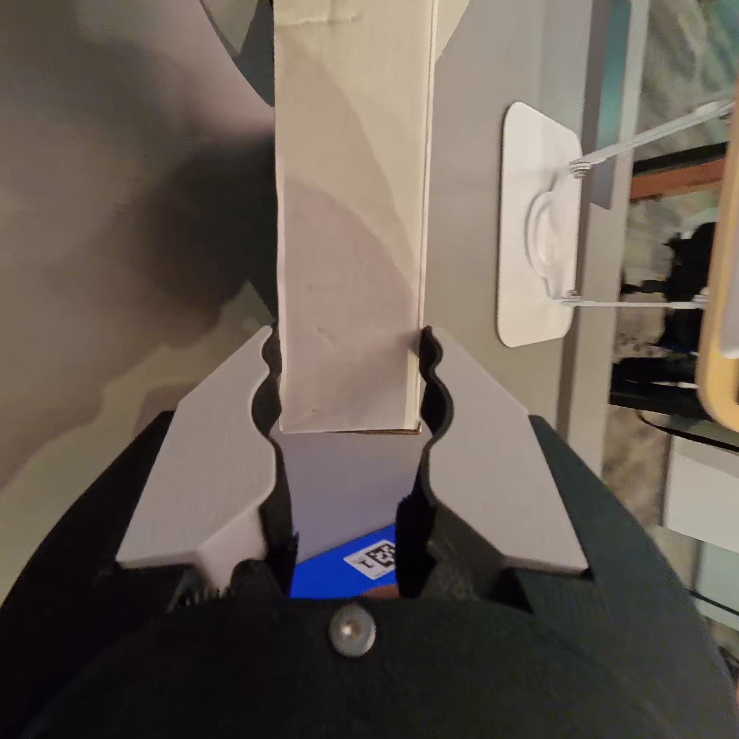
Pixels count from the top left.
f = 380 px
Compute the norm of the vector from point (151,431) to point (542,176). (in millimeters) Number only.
443
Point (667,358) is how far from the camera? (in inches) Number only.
85.4
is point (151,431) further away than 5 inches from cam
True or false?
False
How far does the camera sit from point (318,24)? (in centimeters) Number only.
11.8
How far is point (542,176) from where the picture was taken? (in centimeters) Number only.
40.2
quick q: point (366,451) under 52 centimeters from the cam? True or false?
True
